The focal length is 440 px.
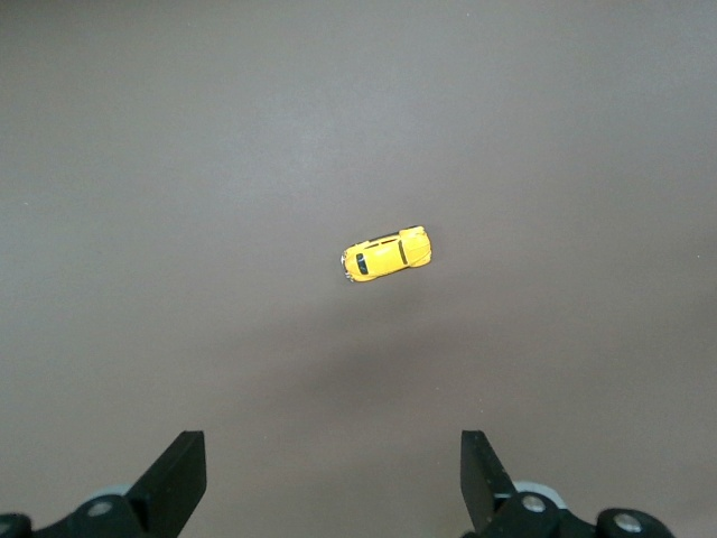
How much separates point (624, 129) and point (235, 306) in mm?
535

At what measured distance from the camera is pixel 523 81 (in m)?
0.523

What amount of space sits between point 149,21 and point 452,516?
0.737 meters

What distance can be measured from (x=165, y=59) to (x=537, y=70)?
17.39 inches

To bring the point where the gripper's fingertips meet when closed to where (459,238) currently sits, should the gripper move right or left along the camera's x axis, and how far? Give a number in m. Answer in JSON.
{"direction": "right", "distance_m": 0.134}

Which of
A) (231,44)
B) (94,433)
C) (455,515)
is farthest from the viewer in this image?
(455,515)

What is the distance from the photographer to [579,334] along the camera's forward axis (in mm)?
573

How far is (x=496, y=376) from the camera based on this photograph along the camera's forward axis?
1.891ft

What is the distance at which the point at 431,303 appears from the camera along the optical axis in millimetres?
559

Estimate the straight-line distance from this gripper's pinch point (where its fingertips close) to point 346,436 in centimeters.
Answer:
44.3

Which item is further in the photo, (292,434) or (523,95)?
(292,434)

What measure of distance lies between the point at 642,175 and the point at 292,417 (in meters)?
0.547

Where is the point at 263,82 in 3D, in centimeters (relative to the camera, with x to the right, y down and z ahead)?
(-11.6, -22.6, 51.0)

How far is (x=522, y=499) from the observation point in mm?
107

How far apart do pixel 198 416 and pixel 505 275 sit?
1.441 feet

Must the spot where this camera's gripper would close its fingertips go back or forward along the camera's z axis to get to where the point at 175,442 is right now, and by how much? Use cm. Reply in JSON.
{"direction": "back", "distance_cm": 2.3}

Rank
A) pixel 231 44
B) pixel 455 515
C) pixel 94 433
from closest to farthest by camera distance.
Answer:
pixel 231 44, pixel 94 433, pixel 455 515

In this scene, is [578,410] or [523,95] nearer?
[523,95]

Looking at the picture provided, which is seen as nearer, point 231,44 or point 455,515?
point 231,44

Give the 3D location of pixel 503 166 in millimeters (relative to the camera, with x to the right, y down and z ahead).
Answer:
(176, -133, 537)

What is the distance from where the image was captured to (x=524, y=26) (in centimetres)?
51.4

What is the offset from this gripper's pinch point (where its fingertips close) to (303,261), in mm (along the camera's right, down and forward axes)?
(-63, -77, 379)

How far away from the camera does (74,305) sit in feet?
1.764

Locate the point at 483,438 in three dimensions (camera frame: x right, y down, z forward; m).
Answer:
(0.039, 0.053, 0.139)

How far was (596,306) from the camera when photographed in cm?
56.9

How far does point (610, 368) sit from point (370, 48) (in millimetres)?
515

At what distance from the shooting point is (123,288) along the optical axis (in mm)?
537
